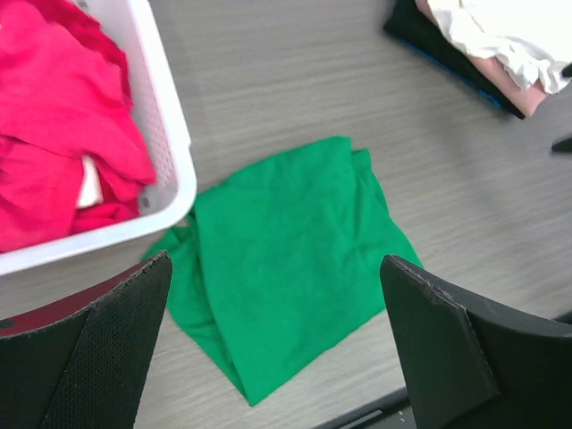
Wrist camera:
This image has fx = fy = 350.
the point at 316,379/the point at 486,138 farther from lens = the point at 486,138
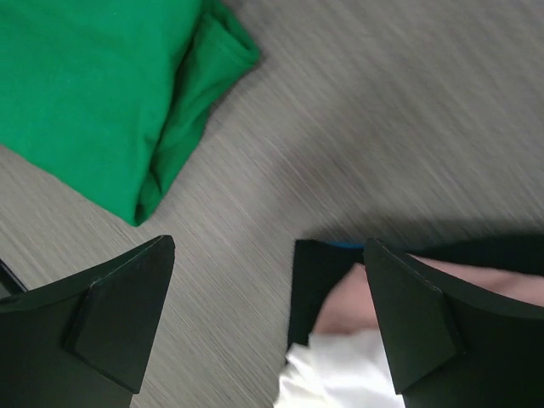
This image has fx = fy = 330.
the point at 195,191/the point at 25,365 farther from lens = the point at 195,191
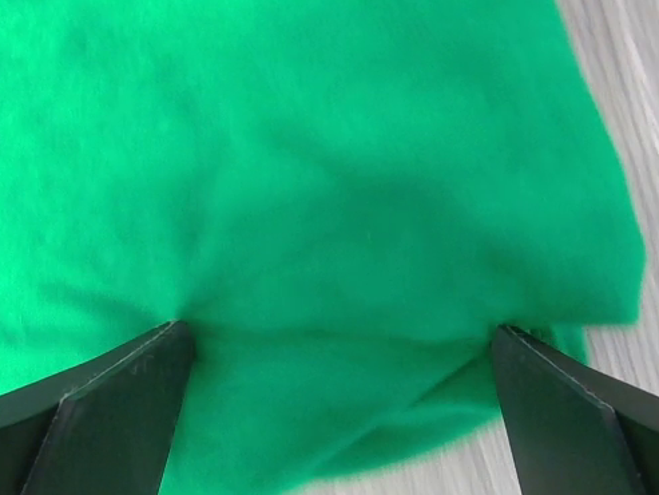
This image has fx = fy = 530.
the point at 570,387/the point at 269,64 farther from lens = the point at 269,64
